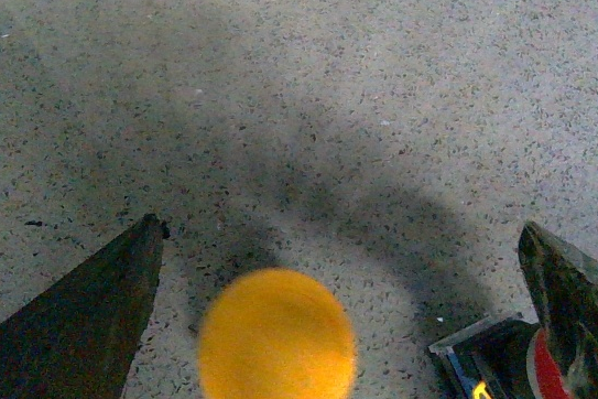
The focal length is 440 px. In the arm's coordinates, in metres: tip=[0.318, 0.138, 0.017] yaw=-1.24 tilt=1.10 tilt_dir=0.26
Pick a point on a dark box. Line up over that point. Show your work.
Dark box: at (491, 360)
Going straight down, the gripper lands at: (285, 310)
Offset right in the picture ≈ 0.063 m
Offset up in the picture ≈ -0.020 m
Picture right, in the arm's axes = (cos(yaw), sin(yaw)) = (cos(-1.24), sin(-1.24)) = (0.325, -0.946)
Picture up, in the arm's axes = (-sin(yaw), cos(yaw)) = (0.946, 0.325)
Move = offset right × picture right + offset up × picture up = 0.063 × (0.325, -0.946) + (-0.020) × (0.946, 0.325) = (0.002, -0.066) m
New position = tip + move = (0.318, 0.138) + (0.002, -0.066) = (0.320, 0.072) m
Distance to move = √(0.002² + (-0.066)²) = 0.066 m
Lined up to begin with (within 0.02 m)? 0.066 ≥ 0.02, so no
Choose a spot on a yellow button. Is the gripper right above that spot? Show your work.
Yellow button: at (276, 333)
Going straight down, the gripper lands at: (285, 310)
Offset right in the picture ≈ -0.012 m
Offset up in the picture ≈ -0.020 m
Picture right, in the arm's axes = (cos(yaw), sin(yaw)) = (cos(-1.24), sin(-1.24)) = (0.325, -0.946)
Picture up, in the arm's axes = (-sin(yaw), cos(yaw)) = (0.946, 0.325)
Move = offset right × picture right + offset up × picture up = -0.012 × (0.325, -0.946) + (-0.020) × (0.946, 0.325) = (-0.023, 0.005) m
New position = tip + move = (0.318, 0.138) + (-0.023, 0.005) = (0.295, 0.143) m
Distance to move = √((-0.023)² + 0.005²) = 0.024 m
Lined up (within 0.02 m)? 0.024 ≥ 0.02, so no
